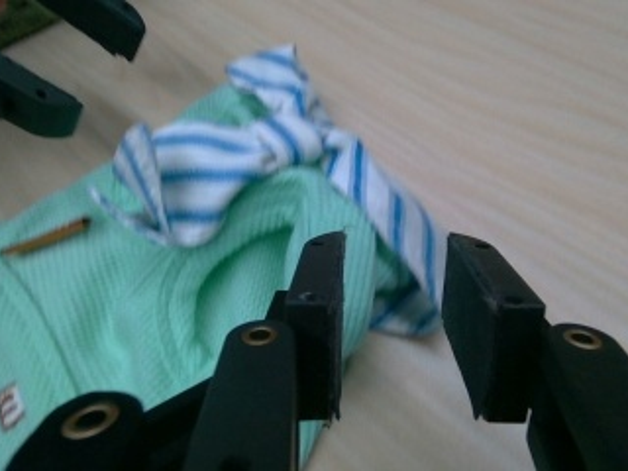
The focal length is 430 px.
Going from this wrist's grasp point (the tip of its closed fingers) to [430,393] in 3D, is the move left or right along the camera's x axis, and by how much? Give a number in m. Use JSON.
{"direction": "right", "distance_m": 0.020}

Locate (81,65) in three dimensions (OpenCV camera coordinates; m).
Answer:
(-0.141, -0.104, 0.273)

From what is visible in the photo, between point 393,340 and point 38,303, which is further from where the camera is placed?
point 38,303

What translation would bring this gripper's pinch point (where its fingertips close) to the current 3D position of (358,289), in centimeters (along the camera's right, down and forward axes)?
(-0.7, 0.8, 0.3)

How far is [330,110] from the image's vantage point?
217 millimetres

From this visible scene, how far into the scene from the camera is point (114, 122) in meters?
0.239

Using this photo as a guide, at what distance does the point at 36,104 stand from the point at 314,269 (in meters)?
0.134

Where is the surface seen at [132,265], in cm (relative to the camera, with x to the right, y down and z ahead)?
(-7.5, 1.3, 18.4)

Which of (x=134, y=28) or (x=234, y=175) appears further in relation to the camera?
(x=134, y=28)

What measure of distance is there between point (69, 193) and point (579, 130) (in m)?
0.243

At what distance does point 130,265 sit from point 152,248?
12 millimetres

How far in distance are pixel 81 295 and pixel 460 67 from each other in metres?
0.209

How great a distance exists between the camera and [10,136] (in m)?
0.248

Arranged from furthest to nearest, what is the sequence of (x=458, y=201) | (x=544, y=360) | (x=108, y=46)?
1. (x=108, y=46)
2. (x=458, y=201)
3. (x=544, y=360)

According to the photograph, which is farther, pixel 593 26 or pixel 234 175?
pixel 593 26

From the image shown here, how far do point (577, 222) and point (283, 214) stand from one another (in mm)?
117

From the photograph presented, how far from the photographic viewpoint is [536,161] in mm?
181

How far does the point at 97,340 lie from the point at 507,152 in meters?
0.188

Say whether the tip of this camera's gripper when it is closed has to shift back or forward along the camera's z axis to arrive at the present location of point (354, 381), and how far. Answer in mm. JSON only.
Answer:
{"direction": "forward", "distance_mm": 36}

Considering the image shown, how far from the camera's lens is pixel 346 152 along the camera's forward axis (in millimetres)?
155

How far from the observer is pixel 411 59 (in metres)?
0.227

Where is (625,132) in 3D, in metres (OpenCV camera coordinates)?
(0.142, -0.047, 0.181)

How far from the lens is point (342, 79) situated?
0.747 feet

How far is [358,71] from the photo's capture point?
0.229m

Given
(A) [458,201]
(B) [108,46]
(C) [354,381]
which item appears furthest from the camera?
(B) [108,46]

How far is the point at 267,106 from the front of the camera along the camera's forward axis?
177 millimetres

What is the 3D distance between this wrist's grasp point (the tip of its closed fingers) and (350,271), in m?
0.011
